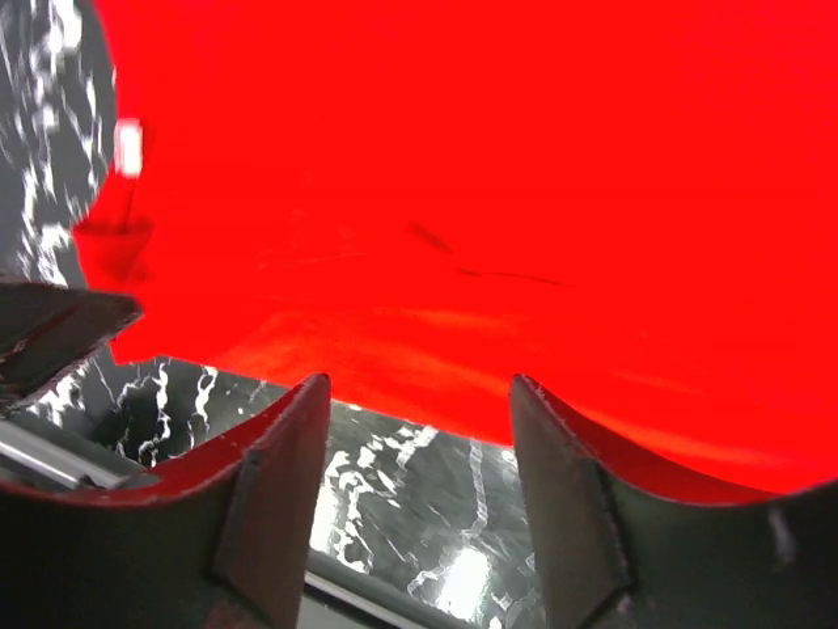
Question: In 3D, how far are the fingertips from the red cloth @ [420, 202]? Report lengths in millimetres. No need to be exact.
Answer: 152 mm

